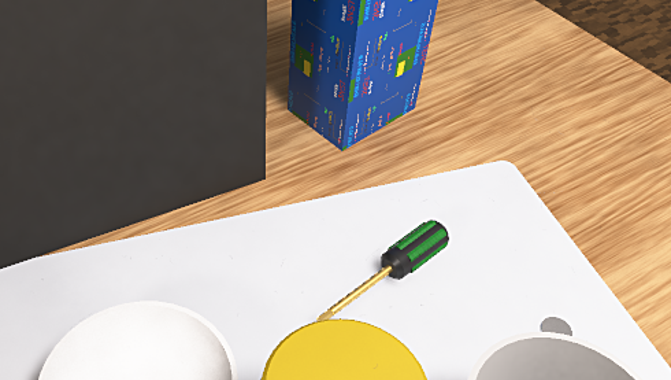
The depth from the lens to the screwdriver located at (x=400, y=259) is 43 cm.
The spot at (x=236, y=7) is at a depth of 39 cm.
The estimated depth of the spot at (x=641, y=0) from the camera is 240 cm.
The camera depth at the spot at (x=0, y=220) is 39 cm.
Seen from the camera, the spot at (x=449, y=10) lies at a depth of 68 cm.
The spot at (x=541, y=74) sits 61 cm from the camera.
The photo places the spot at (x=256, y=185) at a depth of 49 cm.
